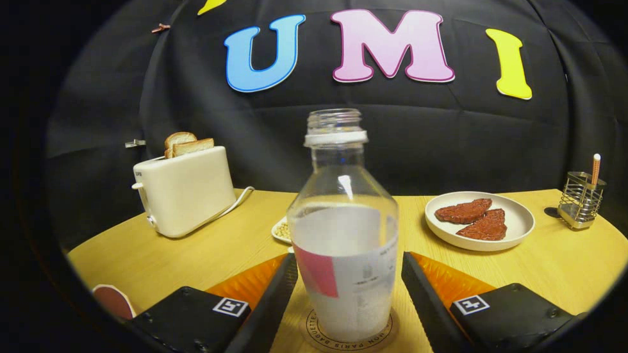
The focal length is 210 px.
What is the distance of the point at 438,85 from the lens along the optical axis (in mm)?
430

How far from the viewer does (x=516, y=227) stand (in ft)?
0.687

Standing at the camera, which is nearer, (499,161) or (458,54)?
(458,54)

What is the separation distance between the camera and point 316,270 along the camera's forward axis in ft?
0.343

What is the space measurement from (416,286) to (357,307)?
0.040m

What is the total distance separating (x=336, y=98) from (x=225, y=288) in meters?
0.541

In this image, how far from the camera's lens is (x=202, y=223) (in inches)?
14.79

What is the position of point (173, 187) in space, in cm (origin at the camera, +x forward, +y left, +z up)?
(32.1, 25.9, -2.4)

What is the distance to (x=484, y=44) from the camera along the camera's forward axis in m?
0.335

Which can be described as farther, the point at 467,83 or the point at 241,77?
the point at 241,77

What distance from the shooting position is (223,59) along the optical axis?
0.597 m

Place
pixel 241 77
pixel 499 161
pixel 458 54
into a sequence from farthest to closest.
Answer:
1. pixel 241 77
2. pixel 499 161
3. pixel 458 54

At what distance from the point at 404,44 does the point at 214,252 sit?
0.686 meters

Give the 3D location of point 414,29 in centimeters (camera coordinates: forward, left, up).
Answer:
(39.4, -25.5, 48.0)

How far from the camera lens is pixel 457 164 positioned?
0.475m

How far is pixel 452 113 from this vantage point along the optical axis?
441 millimetres

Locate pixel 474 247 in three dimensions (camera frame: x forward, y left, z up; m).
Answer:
(0.203, -0.206, -0.113)

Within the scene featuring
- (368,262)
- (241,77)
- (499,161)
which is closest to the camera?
(368,262)

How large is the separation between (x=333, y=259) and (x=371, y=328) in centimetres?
9.3

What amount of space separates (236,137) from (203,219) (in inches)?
14.65

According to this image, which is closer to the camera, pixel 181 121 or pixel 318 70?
pixel 318 70

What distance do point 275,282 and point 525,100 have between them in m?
0.762

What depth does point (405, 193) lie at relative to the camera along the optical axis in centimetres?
54.2
